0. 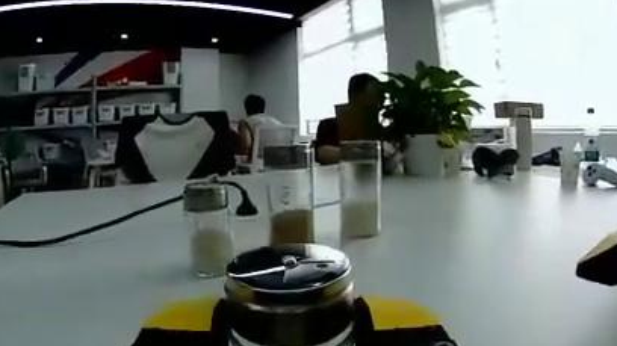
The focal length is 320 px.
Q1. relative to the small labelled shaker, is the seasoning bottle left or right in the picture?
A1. Right.

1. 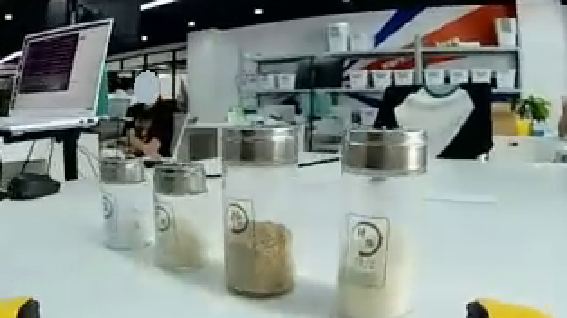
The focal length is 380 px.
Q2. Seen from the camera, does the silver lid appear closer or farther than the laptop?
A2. Closer.

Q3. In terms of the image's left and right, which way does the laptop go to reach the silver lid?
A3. Right.

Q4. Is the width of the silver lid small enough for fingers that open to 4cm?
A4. Yes.

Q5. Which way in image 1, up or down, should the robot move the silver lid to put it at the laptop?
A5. Up.

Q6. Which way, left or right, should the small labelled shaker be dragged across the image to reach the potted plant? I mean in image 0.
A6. Right.

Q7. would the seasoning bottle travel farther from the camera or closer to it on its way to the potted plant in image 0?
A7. Farther.

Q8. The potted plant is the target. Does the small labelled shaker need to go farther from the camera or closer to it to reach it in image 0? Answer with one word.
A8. Farther.

